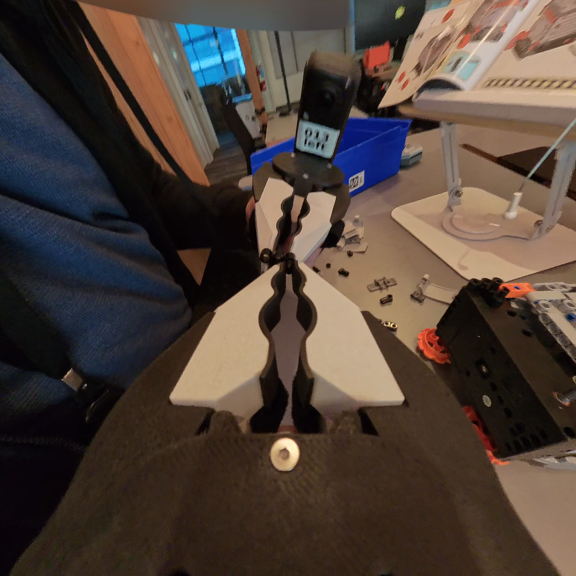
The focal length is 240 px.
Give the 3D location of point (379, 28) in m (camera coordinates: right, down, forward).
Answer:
(1.619, -4.577, 4.270)

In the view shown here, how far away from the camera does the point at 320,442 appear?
0.168 feet

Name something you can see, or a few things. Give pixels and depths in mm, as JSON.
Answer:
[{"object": "stand", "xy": [500, 109], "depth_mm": 239}, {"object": "blue bin", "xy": [374, 149], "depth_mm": 479}]

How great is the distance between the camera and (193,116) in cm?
429.4

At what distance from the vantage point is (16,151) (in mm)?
148

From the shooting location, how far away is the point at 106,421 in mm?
59

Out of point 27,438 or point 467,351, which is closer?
point 27,438

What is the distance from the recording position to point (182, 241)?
379mm

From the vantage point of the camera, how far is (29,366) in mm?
140

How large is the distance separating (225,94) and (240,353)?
6171 mm

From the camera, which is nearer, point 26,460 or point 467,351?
point 26,460

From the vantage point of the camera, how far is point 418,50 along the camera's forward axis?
354 millimetres

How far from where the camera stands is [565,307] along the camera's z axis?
16.2cm

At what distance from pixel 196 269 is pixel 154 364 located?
2.215 feet

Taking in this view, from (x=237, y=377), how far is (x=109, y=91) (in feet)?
1.191

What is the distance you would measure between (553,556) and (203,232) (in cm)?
44.1

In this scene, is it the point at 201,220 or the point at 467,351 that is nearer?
the point at 467,351

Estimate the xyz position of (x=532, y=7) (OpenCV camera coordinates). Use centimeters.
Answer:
(24.5, -28.2, 24.2)
